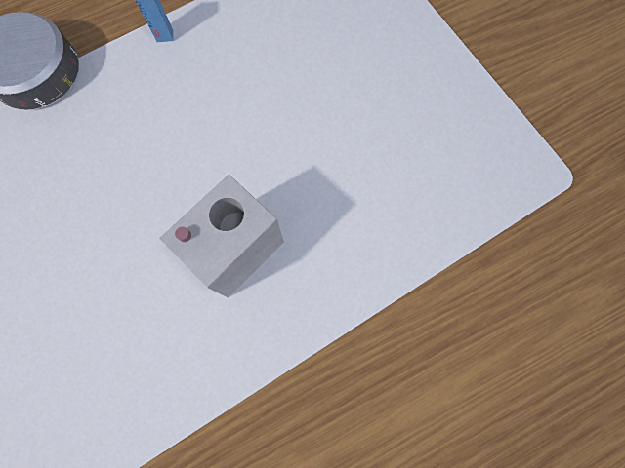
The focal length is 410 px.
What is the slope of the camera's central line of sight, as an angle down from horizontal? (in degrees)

76

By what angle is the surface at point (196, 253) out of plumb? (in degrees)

90

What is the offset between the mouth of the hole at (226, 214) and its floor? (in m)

0.04

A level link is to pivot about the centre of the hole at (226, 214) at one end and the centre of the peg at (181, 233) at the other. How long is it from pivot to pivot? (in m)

0.03

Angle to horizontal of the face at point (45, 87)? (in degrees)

90

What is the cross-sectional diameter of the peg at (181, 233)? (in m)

0.01

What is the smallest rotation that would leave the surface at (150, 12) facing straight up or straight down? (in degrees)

90

